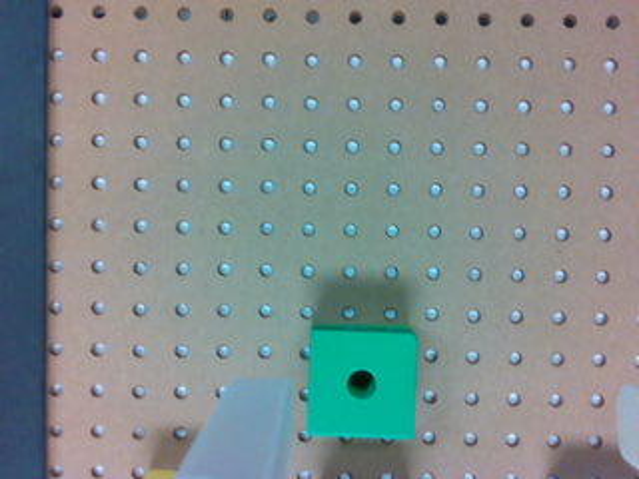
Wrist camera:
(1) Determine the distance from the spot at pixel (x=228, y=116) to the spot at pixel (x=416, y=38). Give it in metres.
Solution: Approximately 0.122 m
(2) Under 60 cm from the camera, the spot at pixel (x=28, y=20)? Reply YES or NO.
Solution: YES
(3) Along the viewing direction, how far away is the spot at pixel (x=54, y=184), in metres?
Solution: Approximately 0.374 m
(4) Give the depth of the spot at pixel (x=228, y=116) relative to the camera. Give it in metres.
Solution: Approximately 0.371 m
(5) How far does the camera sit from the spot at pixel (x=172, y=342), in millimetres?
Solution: Approximately 377 mm
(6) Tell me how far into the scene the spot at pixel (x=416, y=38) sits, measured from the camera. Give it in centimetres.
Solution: Approximately 36.9 cm
